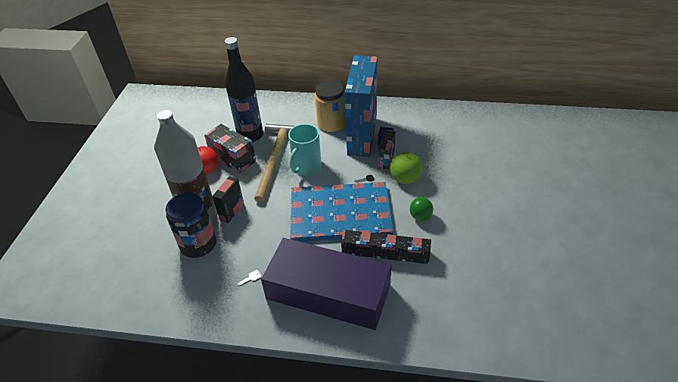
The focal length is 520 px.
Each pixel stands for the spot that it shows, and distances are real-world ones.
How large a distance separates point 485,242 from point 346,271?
35.4 cm

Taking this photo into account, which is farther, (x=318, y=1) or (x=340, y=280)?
(x=318, y=1)

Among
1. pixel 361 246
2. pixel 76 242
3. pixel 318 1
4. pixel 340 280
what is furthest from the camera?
pixel 318 1

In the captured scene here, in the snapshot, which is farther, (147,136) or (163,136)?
(147,136)

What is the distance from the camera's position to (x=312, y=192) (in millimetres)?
1326

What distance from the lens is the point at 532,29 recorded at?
4.832 feet

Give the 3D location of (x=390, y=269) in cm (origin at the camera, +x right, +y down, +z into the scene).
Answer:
(10.5, 16.2, 108.2)

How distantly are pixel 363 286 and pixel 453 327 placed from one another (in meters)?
0.20

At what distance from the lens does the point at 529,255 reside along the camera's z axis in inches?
46.55

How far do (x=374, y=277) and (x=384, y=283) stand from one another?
0.084ft

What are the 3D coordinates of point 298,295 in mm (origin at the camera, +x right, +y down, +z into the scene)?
(-83, 212, 1071)

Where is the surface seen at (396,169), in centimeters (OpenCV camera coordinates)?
(14.5, -5.4, 131.2)

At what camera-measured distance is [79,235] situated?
127.7 cm

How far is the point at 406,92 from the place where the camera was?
1.68m

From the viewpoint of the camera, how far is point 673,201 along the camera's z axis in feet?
4.19

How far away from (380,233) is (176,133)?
0.49 meters

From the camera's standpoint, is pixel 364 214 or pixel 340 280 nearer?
pixel 340 280

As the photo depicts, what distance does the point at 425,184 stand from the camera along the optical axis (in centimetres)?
135.1

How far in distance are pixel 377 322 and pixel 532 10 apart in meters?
0.95

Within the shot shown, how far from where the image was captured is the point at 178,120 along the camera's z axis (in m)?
1.58

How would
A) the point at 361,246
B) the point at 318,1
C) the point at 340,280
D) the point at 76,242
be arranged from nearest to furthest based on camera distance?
1. the point at 340,280
2. the point at 361,246
3. the point at 76,242
4. the point at 318,1

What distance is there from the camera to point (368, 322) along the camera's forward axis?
1055mm

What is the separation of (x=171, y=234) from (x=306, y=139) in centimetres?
42.0
